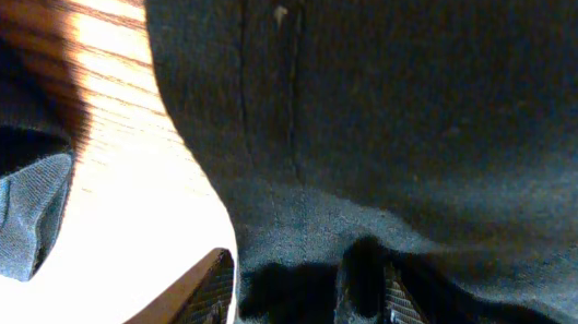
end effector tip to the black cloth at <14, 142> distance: 7 centimetres
